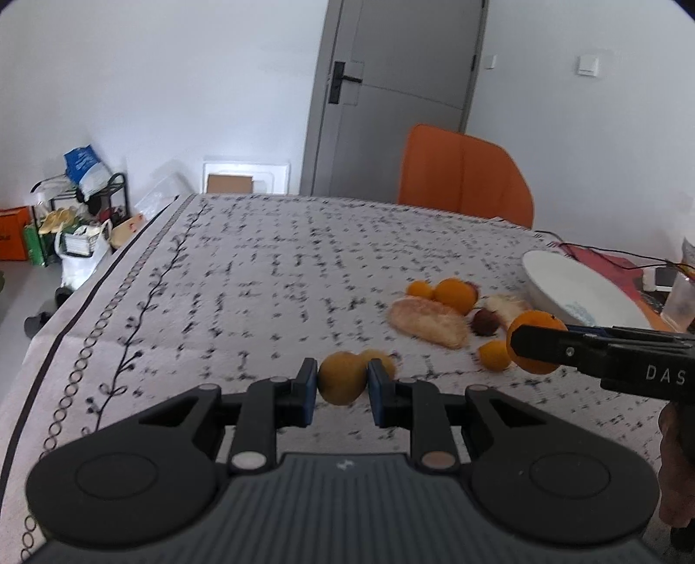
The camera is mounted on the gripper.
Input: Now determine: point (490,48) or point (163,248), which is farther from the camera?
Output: point (490,48)
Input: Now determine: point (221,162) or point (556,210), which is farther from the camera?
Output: point (221,162)
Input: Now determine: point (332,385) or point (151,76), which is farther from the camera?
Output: point (151,76)
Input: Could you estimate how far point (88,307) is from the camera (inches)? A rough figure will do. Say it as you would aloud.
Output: eight inches
